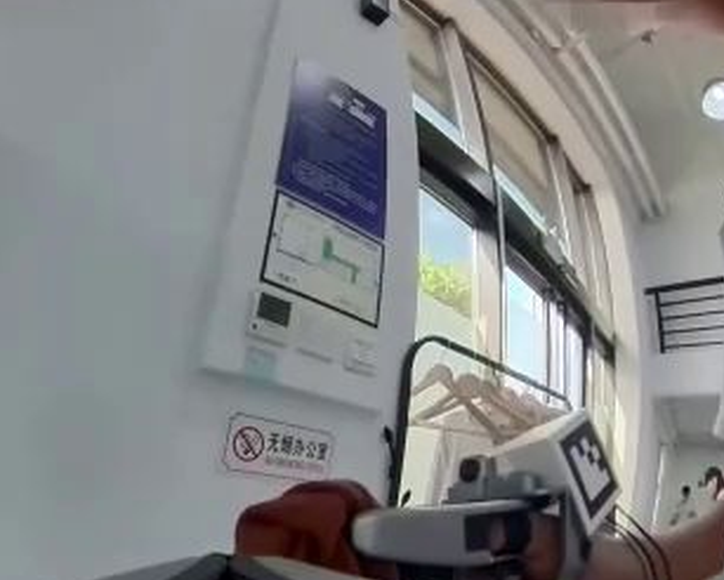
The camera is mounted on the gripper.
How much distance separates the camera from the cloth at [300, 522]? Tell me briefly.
In this image, the depth of the cloth at [300, 522] is roughly 5.9 in.

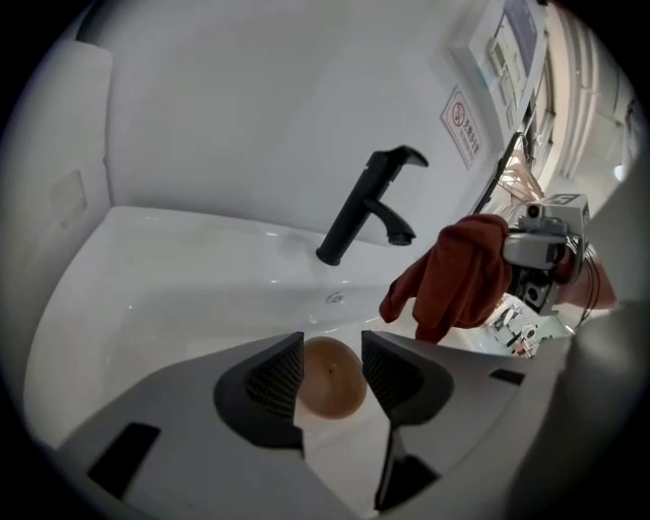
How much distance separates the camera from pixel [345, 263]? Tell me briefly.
In this image, the depth of pixel [345, 263] is roughly 10.8 in.

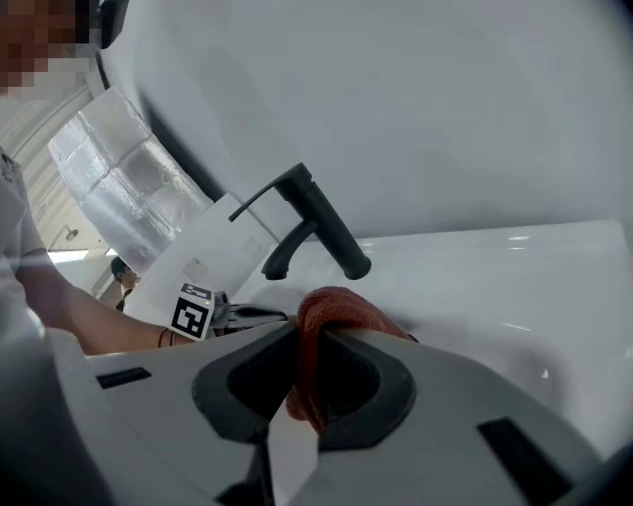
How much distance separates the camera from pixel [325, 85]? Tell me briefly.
In this image, the depth of pixel [325, 85] is roughly 6.2 in.

